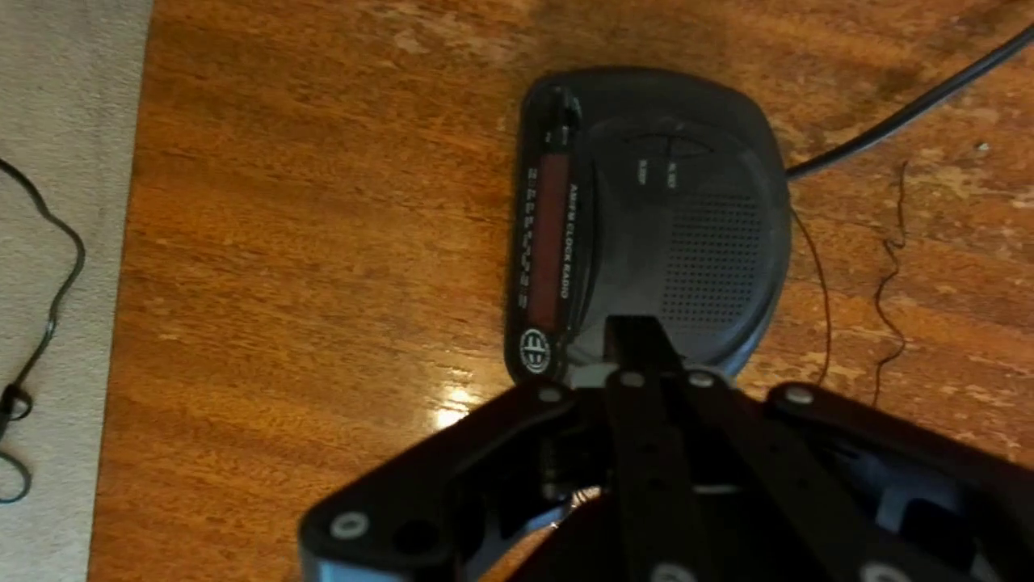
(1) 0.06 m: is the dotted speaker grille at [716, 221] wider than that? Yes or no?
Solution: no
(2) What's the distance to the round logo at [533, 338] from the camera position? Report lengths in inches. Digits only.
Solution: 9.8
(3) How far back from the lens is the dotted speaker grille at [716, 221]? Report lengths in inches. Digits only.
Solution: 8.6
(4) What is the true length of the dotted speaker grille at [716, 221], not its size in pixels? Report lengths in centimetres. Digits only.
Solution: 5.4
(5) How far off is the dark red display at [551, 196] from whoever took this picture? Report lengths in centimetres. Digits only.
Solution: 23.4
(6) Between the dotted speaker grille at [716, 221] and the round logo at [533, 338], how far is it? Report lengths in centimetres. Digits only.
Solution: 8.7
